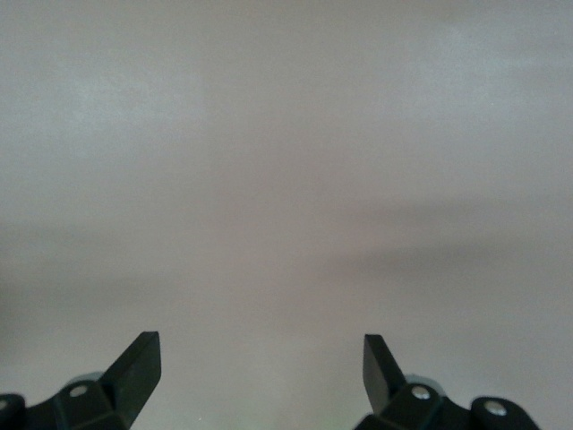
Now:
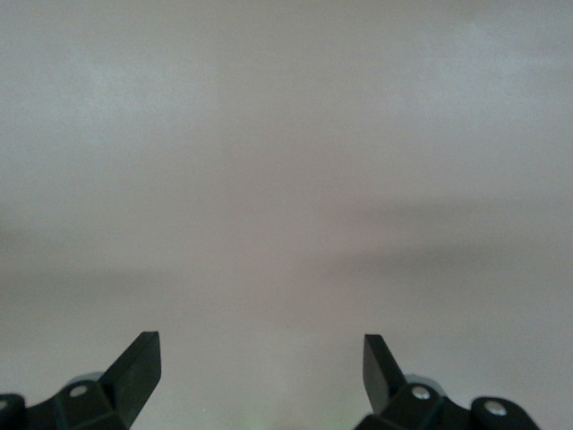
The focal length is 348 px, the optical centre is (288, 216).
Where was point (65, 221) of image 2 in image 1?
[56, 234]
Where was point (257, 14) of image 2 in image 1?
[240, 24]
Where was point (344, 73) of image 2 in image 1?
[328, 80]
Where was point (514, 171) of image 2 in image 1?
[500, 171]
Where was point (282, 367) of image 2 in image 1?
[277, 373]
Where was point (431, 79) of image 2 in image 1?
[414, 83]
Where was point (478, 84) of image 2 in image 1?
[461, 87]
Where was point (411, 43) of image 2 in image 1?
[393, 48]
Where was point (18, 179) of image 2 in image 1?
[8, 193]
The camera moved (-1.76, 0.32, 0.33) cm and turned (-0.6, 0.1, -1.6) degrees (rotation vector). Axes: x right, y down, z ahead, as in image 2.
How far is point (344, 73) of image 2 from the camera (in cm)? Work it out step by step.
Match in image 1: (328, 80)
Lens distortion: small
Without the rotation = (328, 80) rotated by (0.6, -0.1, 1.6) degrees = (331, 77)
Shift in x = 331 - 344 = -13 px
Pixels from centre = 331 - 288 = 43 px
Depth = (focal length * move right - pixels from centre * move ahead) / shift = (348 * (-1.76) - 43 * 0.33) / (-13) = (-612.48 - 14.19) / (-13) = -626.67 / (-13) = 48.2 cm
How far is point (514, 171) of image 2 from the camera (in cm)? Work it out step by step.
Match in image 1: (500, 171)
Lens distortion: small
Without the rotation = (500, 171) rotated by (0.6, -0.1, 1.6) degrees = (501, 173)
Shift in x = 501 - 514 = -13 px
Pixels from centre = 501 - 288 = 213 px
Depth = (focal length * move right - pixels from centre * move ahead) / shift = (348 * (-1.76) - 213 * 0.33) / (-13) = (-612.48 - 70.29) / (-13) = -682.77 / (-13) = 52.5 cm
